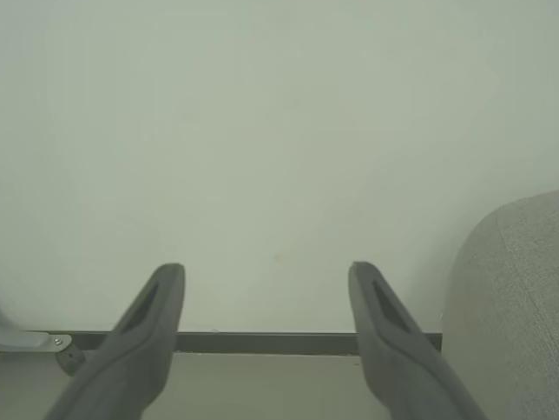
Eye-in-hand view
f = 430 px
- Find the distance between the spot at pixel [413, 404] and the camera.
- about 7.1 cm
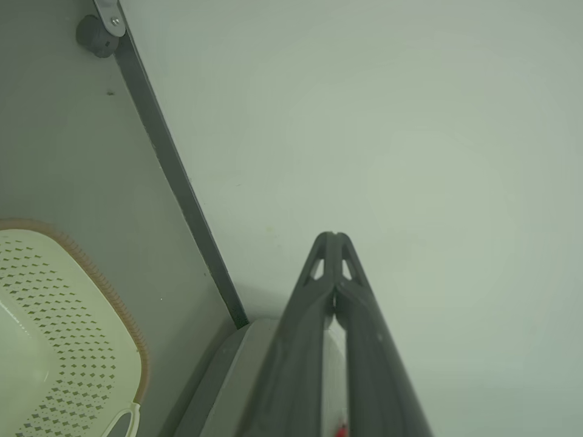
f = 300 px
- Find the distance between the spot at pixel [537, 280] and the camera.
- about 58.4 cm
